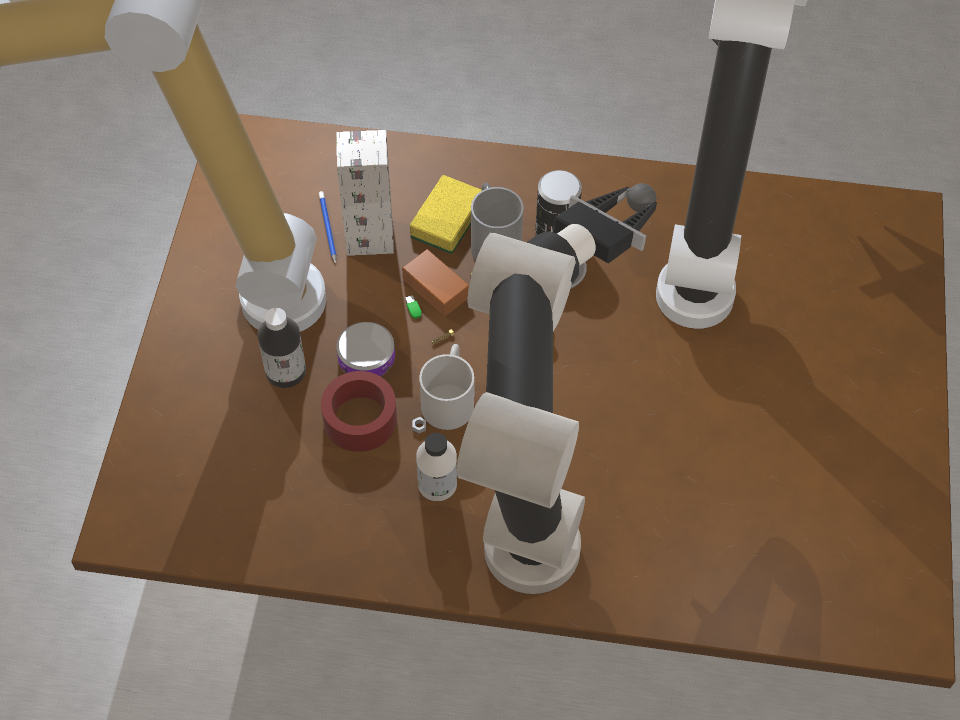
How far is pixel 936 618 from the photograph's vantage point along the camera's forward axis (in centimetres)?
205.4

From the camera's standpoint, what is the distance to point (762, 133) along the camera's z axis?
333.7 centimetres

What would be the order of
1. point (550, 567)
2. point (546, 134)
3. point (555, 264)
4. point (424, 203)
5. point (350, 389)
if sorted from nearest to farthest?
point (555, 264) → point (550, 567) → point (350, 389) → point (424, 203) → point (546, 134)

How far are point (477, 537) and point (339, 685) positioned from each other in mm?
670

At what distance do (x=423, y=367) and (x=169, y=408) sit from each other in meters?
0.380

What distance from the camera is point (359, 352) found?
7.339 feet

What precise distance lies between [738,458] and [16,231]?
1.714 metres

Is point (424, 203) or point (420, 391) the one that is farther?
point (424, 203)

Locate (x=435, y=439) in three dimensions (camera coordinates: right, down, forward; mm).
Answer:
(-60, 107, 2062)

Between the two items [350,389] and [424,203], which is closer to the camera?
[350,389]

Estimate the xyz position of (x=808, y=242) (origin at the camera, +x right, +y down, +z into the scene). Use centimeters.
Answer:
(51.4, -18.4, 239.4)

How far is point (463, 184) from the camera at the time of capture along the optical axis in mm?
2411

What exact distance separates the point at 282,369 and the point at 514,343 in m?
0.538

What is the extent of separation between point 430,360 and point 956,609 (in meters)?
1.167

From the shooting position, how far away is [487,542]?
2.017 meters

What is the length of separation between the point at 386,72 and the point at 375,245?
117.0 centimetres

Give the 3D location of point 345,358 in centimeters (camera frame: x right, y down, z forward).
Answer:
(-19.6, -0.2, 223.1)

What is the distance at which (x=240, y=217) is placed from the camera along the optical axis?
2.100m

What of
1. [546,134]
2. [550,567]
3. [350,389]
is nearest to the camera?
[550,567]

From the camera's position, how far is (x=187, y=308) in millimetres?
2320

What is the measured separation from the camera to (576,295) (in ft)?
7.666

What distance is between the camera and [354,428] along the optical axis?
2.152m

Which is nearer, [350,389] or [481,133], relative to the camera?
[350,389]
